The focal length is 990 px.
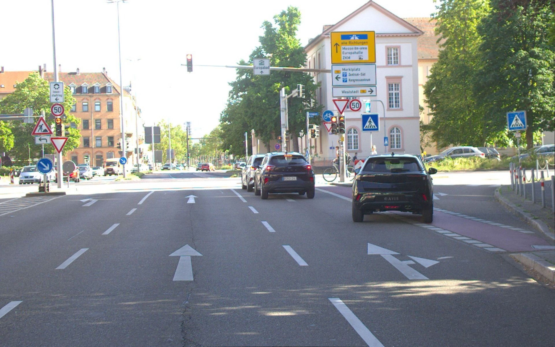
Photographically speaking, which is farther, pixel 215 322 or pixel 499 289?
pixel 499 289

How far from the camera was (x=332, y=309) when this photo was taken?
388 inches

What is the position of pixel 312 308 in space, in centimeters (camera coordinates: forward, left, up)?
(1000, -37, -139)

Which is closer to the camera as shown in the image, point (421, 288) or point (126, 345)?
point (126, 345)

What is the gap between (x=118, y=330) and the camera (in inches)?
342

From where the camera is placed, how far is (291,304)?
10312 millimetres

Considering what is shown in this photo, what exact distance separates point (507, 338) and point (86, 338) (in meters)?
3.57

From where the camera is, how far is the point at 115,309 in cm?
988

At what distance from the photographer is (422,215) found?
21471 mm

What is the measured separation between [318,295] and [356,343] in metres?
2.76

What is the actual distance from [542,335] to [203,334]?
9.57ft

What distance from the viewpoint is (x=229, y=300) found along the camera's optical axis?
10480mm

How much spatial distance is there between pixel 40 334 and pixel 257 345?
75.7 inches

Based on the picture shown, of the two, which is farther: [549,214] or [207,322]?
[549,214]

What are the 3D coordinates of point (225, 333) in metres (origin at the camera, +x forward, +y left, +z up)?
(8.50, 0.43, -1.39)

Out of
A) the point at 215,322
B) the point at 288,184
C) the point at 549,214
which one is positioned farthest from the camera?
the point at 288,184

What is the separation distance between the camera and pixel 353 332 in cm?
864

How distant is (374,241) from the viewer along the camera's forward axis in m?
17.6

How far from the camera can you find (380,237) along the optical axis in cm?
1821

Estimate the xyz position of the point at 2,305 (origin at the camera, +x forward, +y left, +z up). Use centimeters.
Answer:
(1039, 287, -142)

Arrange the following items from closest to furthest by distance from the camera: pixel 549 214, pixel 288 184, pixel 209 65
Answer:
pixel 549 214, pixel 288 184, pixel 209 65

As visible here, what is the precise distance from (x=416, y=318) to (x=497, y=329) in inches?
32.9

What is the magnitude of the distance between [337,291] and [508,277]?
2481 mm
